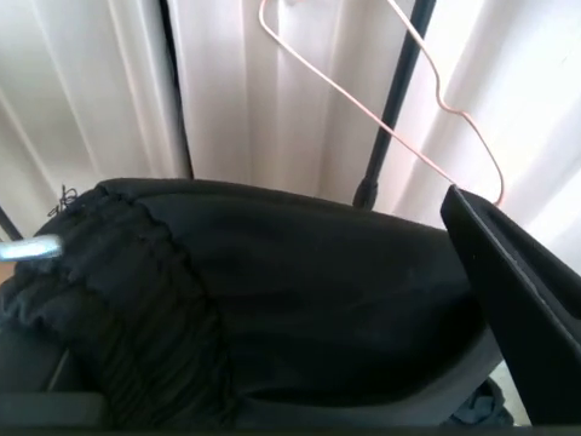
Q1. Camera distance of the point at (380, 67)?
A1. Approximately 61.7 cm.

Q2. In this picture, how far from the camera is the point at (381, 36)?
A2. Approximately 58.4 cm.

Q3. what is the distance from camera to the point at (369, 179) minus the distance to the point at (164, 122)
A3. Approximately -19.7 cm.

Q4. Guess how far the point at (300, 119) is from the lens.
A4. Approximately 73.2 cm.

